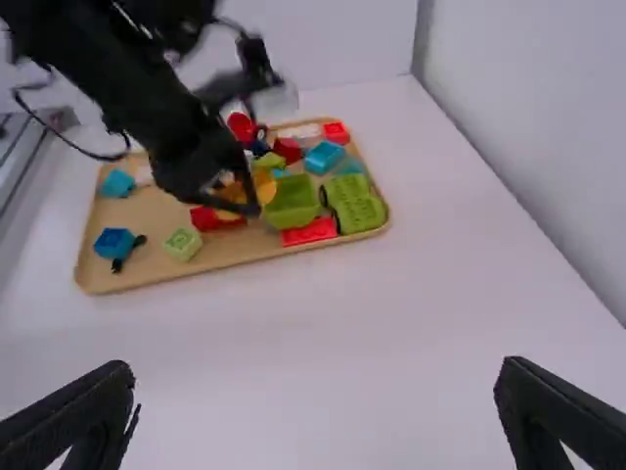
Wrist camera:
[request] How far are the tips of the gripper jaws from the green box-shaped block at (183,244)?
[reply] 0.376 m.
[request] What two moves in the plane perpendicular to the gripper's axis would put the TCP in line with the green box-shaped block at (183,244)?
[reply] 0.152 m left and 0.124 m down.
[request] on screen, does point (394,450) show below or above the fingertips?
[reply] Below.
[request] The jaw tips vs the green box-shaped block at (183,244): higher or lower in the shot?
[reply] Lower.
